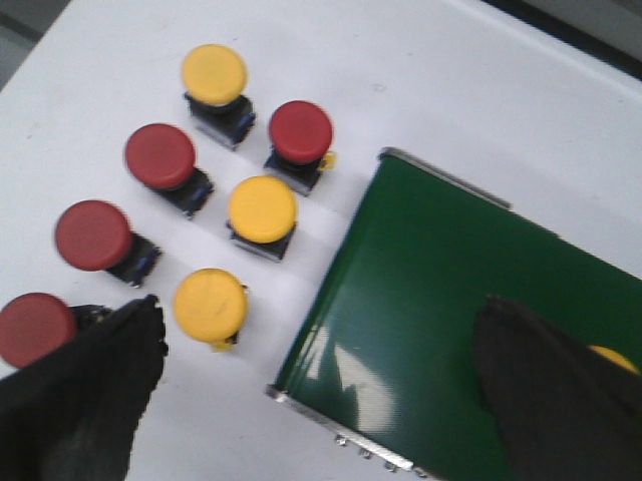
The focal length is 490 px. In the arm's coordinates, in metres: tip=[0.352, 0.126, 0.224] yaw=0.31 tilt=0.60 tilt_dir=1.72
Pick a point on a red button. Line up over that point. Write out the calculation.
Red button: at (92, 229)
Spot straight below the gripper: (273, 343)
Gap right in the image ≈ -0.101 m
Gap up in the image ≈ 0.056 m
Image right, in the arm's axes = (cos(yaw), sin(yaw)) = (cos(0.31), sin(0.31)) = (0.952, 0.305)
Image up, in the arm's axes = (-sin(yaw), cos(yaw)) = (-0.305, 0.952)
Move = gap right · image right + gap up · image up = -0.101 · (0.952, 0.305) + 0.056 · (-0.305, 0.952) = (-0.113, 0.023) m
New position = tip + move = (0.352, 0.126) + (-0.113, 0.023) = (0.239, 0.149) m
Length of the move = √((-0.113)² + 0.023²) = 0.115 m
Already lined up (within 0.02 m)? 0.115 ≥ 0.02, so no
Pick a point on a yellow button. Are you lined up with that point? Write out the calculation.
Yellow button: at (215, 74)
Spot straight below the gripper: (273, 343)
Gap right in the image ≈ -0.045 m
Gap up in the image ≈ 0.153 m
Image right, in the arm's axes = (cos(yaw), sin(yaw)) = (cos(0.31), sin(0.31)) = (0.952, 0.305)
Image up, in the arm's axes = (-sin(yaw), cos(yaw)) = (-0.305, 0.952)
Move = gap right · image right + gap up · image up = -0.045 · (0.952, 0.305) + 0.153 · (-0.305, 0.952) = (-0.090, 0.132) m
New position = tip + move = (0.352, 0.126) + (-0.090, 0.132) = (0.262, 0.258) m
Length of the move = √((-0.090)² + 0.132²) = 0.160 m
Lined up (within 0.02 m)? 0.160 ≥ 0.02, so no
